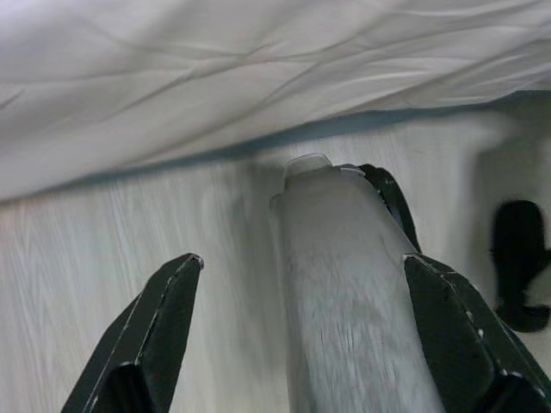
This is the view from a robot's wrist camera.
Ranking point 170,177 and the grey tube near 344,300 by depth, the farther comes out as point 170,177.
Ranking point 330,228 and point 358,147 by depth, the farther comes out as point 358,147.
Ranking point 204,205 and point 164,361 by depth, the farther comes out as point 204,205.
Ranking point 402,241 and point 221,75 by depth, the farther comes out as point 221,75.
